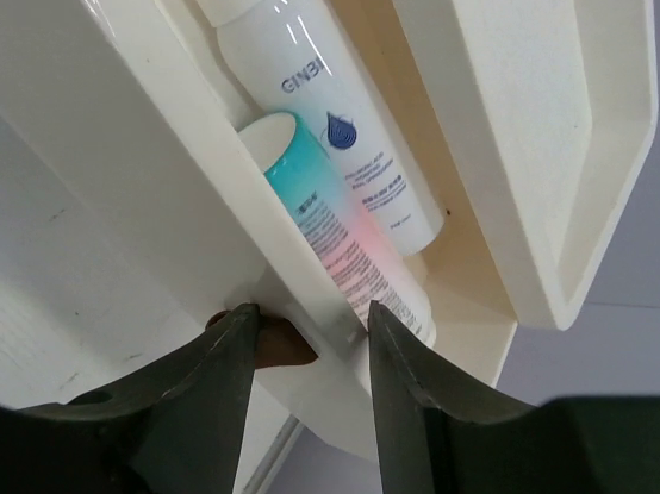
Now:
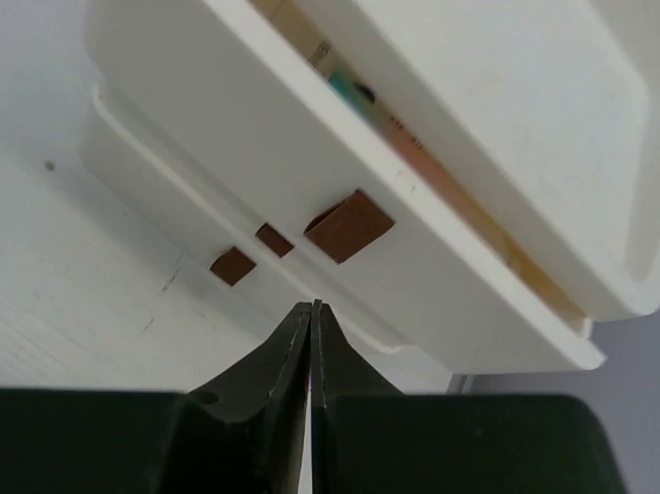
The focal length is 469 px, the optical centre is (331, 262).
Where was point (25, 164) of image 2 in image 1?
out of view
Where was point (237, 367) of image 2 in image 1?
on the gripper
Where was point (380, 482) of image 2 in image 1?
on the gripper
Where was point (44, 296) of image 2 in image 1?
out of view
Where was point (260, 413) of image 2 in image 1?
on the gripper
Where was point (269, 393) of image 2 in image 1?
on the gripper
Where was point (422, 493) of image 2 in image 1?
on the gripper
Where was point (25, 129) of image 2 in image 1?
out of view
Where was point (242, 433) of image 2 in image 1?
on the gripper
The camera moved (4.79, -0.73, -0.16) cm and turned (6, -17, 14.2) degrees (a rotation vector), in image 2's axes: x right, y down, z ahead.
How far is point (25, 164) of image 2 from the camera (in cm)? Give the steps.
Match in image 1: out of view, so can't triangulate
Depth by eye ≈ 29.9 cm
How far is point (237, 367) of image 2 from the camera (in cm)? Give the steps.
Match in image 1: it moves with the camera, so can't triangulate
Depth by eye ≈ 9.3 cm
